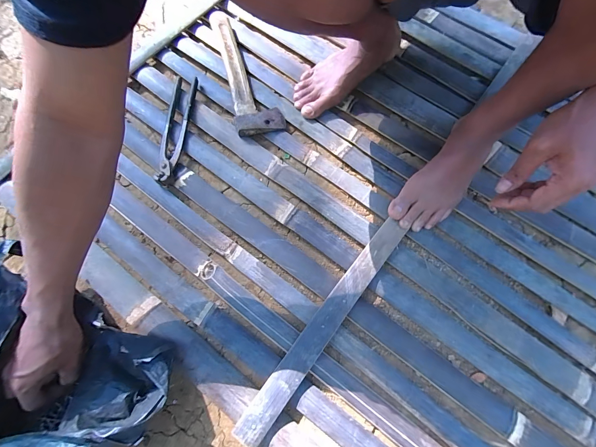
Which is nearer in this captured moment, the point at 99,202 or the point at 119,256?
the point at 99,202

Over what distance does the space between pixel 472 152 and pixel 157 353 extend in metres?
0.521

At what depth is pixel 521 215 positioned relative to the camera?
0.484m

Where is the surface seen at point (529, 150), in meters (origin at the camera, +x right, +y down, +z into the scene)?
(0.247, -0.078, 0.304)

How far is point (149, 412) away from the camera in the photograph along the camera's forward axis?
1.138ft

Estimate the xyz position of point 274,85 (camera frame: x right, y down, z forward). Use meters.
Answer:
(-0.046, -0.272, 0.567)

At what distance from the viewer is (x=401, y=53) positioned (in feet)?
1.855

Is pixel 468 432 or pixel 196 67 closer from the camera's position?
pixel 468 432

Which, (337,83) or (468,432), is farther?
(337,83)

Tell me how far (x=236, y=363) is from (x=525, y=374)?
420 mm

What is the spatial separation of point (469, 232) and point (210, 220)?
435mm

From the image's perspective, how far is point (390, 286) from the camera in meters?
0.441

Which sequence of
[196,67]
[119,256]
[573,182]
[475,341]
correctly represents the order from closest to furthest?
[573,182] < [475,341] < [119,256] < [196,67]

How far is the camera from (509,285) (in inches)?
17.78

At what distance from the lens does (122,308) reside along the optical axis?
43.0 centimetres

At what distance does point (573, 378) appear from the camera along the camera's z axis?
39.8 cm

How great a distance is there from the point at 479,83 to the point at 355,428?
628mm

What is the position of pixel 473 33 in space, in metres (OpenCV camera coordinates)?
(0.356, -0.384, 0.578)

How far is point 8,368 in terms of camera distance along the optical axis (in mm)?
348

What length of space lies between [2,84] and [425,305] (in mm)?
869

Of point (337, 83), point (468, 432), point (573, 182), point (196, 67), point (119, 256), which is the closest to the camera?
point (573, 182)

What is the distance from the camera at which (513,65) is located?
0.532m

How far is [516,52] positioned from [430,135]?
24.7 centimetres
